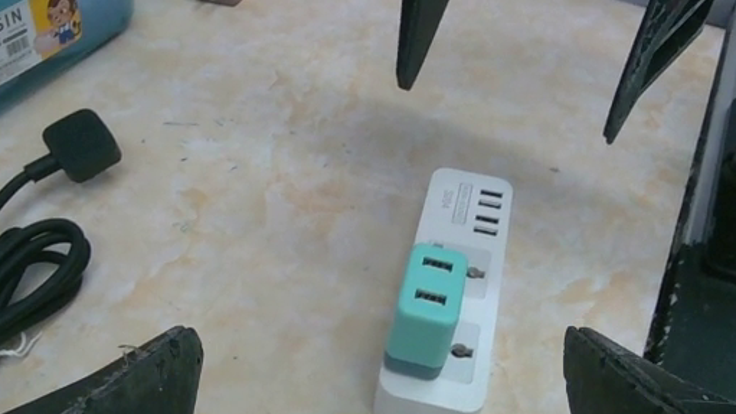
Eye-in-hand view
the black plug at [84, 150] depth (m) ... 0.362
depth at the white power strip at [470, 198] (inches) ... 14.1
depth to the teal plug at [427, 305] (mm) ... 248
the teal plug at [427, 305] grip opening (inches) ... 1.0
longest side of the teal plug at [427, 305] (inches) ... 2.1
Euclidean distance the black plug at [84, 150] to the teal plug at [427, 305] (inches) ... 9.4
